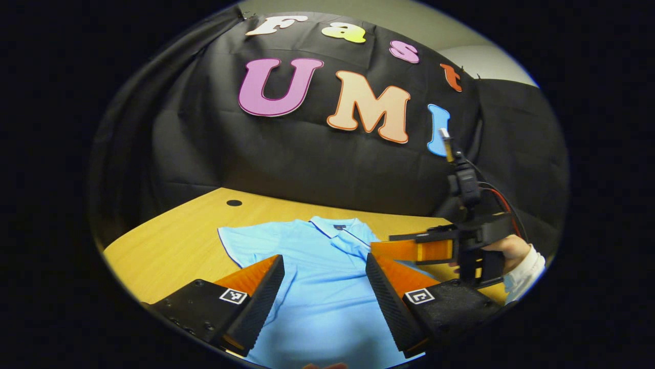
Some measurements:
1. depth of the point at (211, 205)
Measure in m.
0.404 m.
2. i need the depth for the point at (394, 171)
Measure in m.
0.606 m.
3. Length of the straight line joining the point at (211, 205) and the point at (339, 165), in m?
0.463 m.
